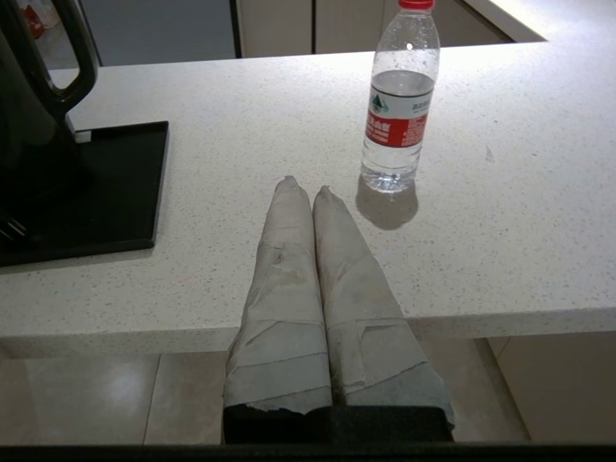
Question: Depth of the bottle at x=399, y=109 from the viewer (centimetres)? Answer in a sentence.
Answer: The distance from the camera to the bottle at x=399, y=109 is 40 cm.

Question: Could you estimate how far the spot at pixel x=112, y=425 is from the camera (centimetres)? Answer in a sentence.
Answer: Along the camera's viewing axis, the spot at pixel x=112, y=425 is 101 cm out.

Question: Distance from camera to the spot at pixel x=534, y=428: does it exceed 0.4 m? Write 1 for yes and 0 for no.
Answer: 1

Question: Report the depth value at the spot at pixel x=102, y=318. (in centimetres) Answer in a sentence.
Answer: Looking through the camera, the spot at pixel x=102, y=318 is about 35 cm away.

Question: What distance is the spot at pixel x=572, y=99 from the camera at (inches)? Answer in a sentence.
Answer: Along the camera's viewing axis, the spot at pixel x=572, y=99 is 24 in out.

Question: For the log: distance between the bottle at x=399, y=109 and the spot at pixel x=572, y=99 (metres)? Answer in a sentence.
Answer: The vector from the bottle at x=399, y=109 to the spot at pixel x=572, y=99 has a length of 0.37 m.

